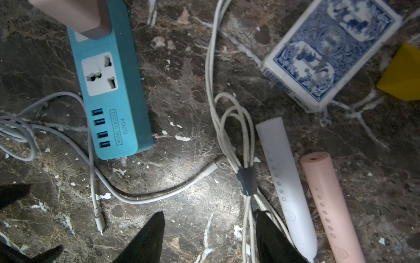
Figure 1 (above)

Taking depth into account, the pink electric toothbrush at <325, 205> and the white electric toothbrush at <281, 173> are 4.9 cm apart.
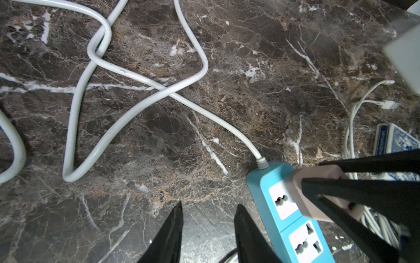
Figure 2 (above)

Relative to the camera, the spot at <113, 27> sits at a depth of 19.0 cm.
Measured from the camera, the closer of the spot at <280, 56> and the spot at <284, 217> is the spot at <284, 217>.
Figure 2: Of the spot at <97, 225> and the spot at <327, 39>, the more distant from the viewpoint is the spot at <327, 39>.
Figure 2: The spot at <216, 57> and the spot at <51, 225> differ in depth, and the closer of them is the spot at <51, 225>.
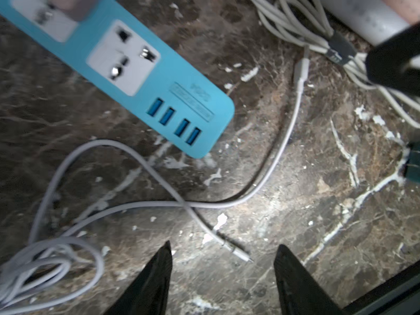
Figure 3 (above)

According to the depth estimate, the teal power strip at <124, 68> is 11.7 cm from the camera.
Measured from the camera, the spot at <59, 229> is 15.0 cm away.
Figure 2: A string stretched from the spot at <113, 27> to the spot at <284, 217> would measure 29.4 cm.
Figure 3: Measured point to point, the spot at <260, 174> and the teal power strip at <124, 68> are 13.1 cm apart.
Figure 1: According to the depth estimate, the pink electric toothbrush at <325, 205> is 13.8 cm from the camera.
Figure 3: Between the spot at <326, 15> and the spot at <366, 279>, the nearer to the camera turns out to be the spot at <326, 15>.
